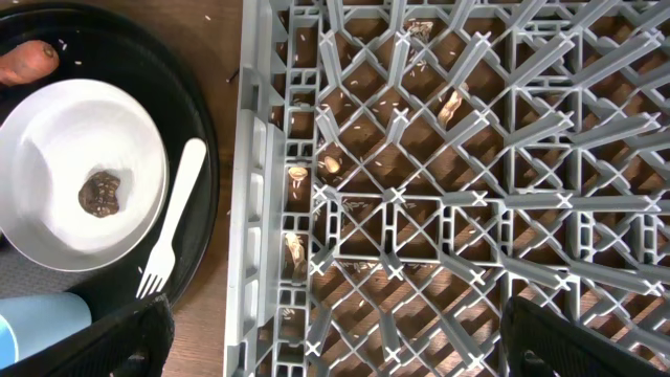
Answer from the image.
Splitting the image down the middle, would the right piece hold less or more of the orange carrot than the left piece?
Less.
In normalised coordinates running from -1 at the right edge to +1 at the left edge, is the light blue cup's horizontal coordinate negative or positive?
Positive.
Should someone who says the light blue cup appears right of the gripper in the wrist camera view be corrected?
Yes.
